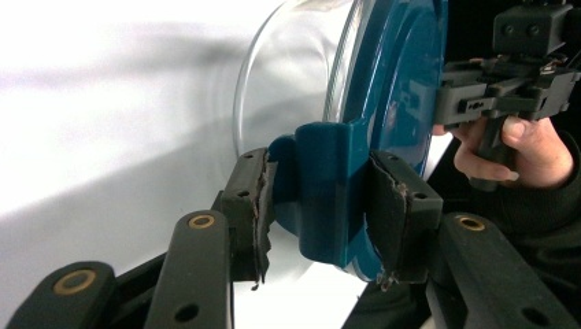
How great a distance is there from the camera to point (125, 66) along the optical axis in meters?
0.148

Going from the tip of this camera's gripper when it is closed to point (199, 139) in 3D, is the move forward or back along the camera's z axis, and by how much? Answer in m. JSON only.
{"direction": "forward", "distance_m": 0.051}

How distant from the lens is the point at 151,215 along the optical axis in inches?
5.25

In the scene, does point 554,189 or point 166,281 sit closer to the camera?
point 166,281

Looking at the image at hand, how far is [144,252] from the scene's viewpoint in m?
0.127

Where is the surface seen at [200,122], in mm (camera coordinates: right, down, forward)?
(-51, -24, 168)

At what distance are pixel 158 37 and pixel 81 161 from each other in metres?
0.085

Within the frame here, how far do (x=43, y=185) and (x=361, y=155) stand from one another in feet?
0.383

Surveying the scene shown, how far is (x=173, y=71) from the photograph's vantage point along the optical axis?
0.167 m

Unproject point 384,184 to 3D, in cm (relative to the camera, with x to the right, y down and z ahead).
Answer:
(2.8, 0.6, 8.8)

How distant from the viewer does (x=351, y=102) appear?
99 millimetres

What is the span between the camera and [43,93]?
0.394 feet

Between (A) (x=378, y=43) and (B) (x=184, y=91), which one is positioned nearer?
(A) (x=378, y=43)

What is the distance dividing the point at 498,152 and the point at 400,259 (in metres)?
0.237

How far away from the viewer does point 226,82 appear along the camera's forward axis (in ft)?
0.630

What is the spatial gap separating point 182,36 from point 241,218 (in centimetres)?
14.9

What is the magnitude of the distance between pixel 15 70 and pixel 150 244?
0.087 m

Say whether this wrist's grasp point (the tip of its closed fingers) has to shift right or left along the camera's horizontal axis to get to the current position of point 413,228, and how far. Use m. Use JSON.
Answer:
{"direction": "right", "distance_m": 0.021}

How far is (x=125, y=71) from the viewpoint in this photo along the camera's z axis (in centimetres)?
14.7

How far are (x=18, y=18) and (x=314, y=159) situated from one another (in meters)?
0.137

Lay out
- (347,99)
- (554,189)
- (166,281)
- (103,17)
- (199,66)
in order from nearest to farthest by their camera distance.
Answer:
(166,281) < (347,99) < (103,17) < (199,66) < (554,189)

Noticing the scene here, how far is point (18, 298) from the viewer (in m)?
0.097

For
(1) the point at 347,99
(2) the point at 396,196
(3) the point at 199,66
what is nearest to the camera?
(2) the point at 396,196

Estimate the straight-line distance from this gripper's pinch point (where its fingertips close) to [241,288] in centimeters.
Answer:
7.6

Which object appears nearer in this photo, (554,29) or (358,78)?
(358,78)

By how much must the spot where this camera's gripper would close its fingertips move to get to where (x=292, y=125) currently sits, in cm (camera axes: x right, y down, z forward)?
(-0.8, -3.5, 9.7)

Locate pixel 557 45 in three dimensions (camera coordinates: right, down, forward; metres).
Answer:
(0.191, -0.085, 0.212)
